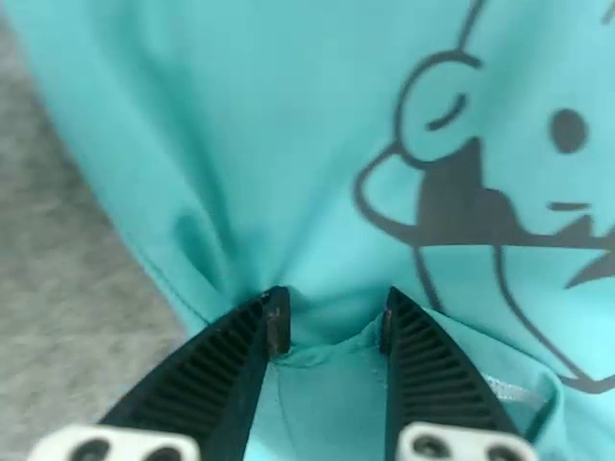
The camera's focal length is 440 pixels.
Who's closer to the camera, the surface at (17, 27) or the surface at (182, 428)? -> surface at (182, 428)
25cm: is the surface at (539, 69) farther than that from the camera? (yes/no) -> no
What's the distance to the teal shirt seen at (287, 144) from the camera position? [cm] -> 12.5
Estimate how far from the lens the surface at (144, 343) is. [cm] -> 13.1
